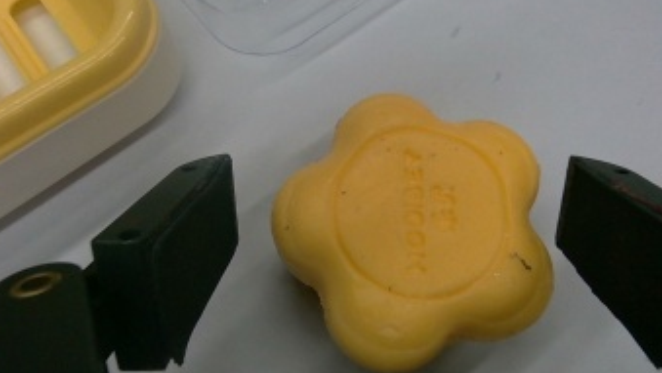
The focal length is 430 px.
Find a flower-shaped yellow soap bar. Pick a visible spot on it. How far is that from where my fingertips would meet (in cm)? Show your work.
Where the fingertips would meet: at (393, 182), depth ≈ 11.4 cm
Flower-shaped yellow soap bar: at (405, 237), depth ≈ 8.8 cm
Ahead = object depth − fingertip depth = 8.8 − 11.4 = -2.6 cm
Right of the fingertips ≈ 0.0 cm
Down from the fingertips ≈ 1.0 cm
Total distance = √(ahead² + right² + down²) = √((-2.6)² + 0.0² + 1.0²) = 2.8 cm
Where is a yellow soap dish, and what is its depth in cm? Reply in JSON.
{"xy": [63, 73], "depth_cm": 9.9}
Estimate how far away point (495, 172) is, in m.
0.094
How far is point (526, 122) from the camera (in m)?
0.137
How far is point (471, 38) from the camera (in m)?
0.149
